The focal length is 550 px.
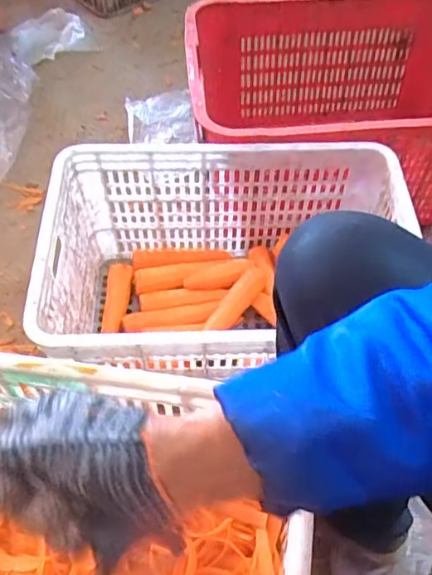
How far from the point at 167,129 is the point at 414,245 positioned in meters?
1.09

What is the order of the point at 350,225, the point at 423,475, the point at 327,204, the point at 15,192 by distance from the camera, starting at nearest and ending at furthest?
the point at 423,475
the point at 350,225
the point at 327,204
the point at 15,192

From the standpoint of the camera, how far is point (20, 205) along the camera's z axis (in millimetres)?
1243

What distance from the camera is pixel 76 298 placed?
35.57 inches

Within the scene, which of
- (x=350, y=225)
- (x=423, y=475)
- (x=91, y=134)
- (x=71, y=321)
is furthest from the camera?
(x=91, y=134)

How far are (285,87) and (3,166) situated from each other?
0.71 metres

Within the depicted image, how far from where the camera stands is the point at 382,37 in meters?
1.27

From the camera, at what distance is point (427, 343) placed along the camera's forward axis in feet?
1.07

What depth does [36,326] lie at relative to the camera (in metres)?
0.69

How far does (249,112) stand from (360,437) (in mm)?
1239

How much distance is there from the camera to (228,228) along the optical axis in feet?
3.41

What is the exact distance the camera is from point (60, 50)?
1.68 meters

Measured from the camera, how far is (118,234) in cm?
104.5

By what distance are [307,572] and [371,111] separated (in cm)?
120.7

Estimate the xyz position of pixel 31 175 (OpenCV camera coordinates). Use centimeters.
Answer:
(-44.0, -26.7, 132.3)

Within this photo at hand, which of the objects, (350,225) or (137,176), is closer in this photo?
(350,225)

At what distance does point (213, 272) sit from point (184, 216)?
0.377 ft

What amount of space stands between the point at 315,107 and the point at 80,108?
24.49 inches

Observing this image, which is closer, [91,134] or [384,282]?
[384,282]

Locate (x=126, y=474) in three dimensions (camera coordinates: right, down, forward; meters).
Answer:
(-0.051, 0.107, 0.314)

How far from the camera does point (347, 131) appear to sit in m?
0.88

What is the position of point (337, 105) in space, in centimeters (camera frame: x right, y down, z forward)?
(31.7, -47.5, 143.4)

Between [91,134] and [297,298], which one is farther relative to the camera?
[91,134]
